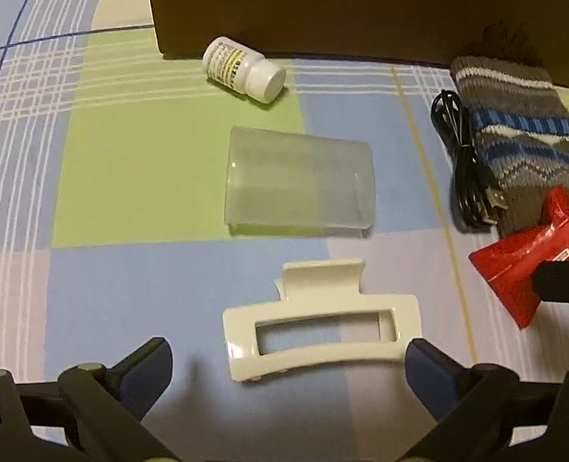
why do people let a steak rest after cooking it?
resting lets the juices settle back into the meat so it stays moist when you cut it.

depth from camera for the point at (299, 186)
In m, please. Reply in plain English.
It's about 0.214 metres away.

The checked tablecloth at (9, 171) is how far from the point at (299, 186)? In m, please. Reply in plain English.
Roughly 0.173 metres in a straight line.

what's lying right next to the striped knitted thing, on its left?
a bundled black cable

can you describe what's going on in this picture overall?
a bunch of small items are spread out on a checked cloth, including a little white bottle, a clear plastic box, a white plastic frame-like piece, a bundled black cable, a striped knitted item and something shiny and red. a dark brown box-like thing sits along the top edge. black gripper fingers poke in from the bottom.

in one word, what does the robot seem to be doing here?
grasping

